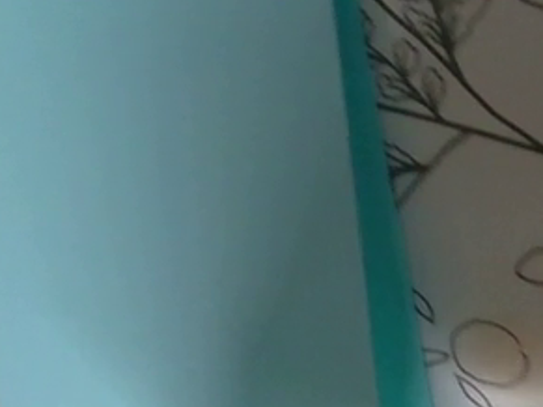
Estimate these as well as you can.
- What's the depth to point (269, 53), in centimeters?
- That's 8.4 cm.
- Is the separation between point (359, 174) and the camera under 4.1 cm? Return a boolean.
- False
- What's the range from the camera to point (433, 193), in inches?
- It's about 3.1 in away.
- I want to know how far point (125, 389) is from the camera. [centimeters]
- It's about 13.0 cm away.
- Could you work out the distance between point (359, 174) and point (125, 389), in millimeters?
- Straight line: 70 mm.
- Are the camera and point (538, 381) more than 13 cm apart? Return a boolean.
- False
